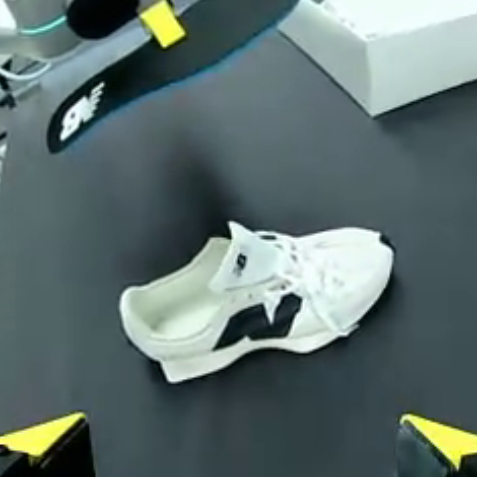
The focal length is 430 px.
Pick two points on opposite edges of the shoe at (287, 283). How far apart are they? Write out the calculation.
Physical size ≈ 28.1 cm
Edges: (122, 322), (393, 259)
Apparent size = √((393 - 122)² + (322 - 259)²) = 278 px
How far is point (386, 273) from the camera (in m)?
0.428
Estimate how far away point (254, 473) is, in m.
0.394
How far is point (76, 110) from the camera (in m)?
0.346
